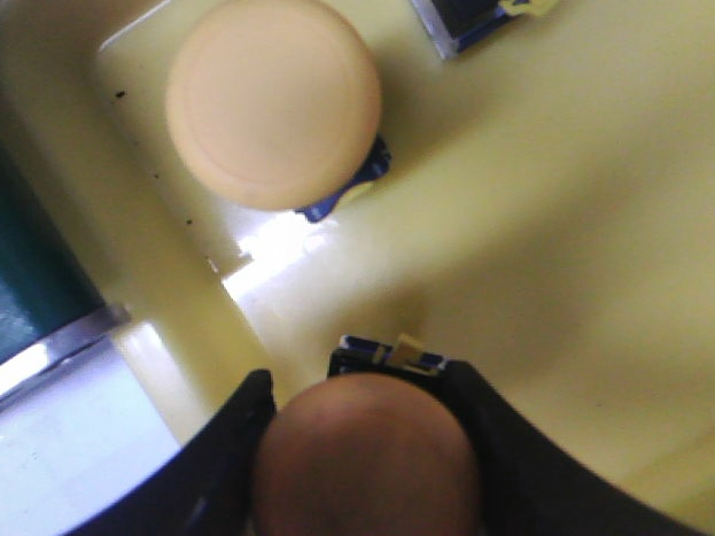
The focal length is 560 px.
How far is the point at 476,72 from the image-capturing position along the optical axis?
0.171m

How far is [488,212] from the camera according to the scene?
175 millimetres

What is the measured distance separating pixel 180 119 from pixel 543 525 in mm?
84

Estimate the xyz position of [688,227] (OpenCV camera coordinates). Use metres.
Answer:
(0.100, -0.012, 0.172)

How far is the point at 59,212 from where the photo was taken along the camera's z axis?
0.138 metres

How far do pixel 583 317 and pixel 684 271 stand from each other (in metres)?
0.033

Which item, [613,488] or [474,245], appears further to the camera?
[474,245]

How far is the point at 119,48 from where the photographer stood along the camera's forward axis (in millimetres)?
175

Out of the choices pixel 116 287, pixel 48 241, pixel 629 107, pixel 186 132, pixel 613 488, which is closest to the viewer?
pixel 613 488

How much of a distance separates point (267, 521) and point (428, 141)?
123mm

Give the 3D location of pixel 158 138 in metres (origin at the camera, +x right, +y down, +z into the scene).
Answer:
(-0.062, -0.041, 0.177)

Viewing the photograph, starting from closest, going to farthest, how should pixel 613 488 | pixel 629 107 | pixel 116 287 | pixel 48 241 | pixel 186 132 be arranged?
pixel 613 488
pixel 186 132
pixel 48 241
pixel 116 287
pixel 629 107

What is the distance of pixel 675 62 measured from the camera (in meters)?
0.167

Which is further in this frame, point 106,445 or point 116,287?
point 106,445

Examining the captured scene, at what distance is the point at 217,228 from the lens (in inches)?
7.06

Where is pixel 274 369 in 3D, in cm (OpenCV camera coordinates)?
(-2.7, 3.2, 18.3)

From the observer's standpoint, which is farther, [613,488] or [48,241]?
[48,241]

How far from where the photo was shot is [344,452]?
0.086 m

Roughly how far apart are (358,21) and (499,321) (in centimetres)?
10.2

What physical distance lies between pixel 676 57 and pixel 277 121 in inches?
5.22

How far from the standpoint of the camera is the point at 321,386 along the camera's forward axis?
95mm

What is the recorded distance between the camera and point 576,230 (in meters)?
0.174
